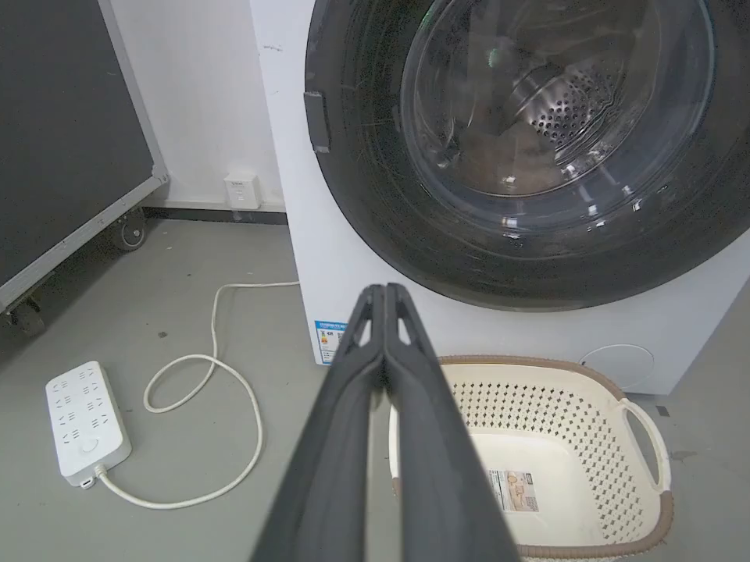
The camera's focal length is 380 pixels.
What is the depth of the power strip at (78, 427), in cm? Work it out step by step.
Physical size: about 10.8 cm
Opposite edges: (54, 436), (119, 413)
Size in the image = sqrt((119 - 54)^2 + (436 - 413)^2) = 69 px
Distance = focal length * physical size / size in the image = 380 * 10.8 / 69 = 59.5 cm
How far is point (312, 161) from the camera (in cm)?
46.6
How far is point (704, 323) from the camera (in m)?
0.532
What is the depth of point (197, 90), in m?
1.011
